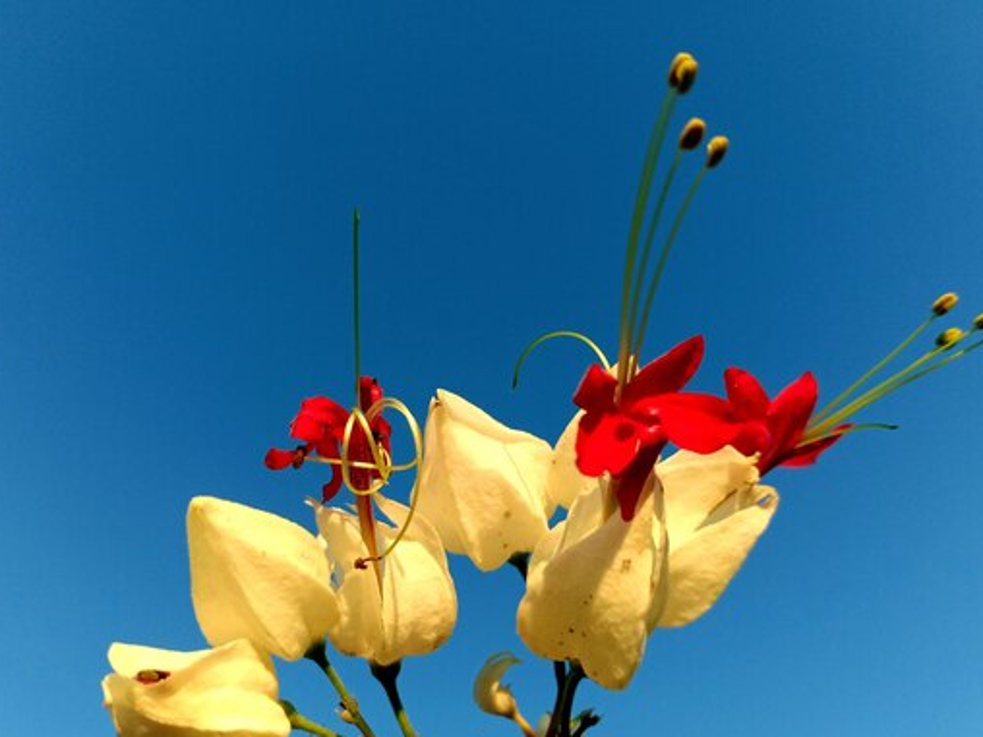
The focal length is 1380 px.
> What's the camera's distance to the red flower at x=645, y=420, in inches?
5.7
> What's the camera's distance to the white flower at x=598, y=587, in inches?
5.6
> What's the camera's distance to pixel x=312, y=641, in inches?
6.3
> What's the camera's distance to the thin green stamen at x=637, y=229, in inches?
5.8
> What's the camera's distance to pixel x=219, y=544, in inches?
6.0
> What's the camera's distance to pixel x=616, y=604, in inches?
5.6
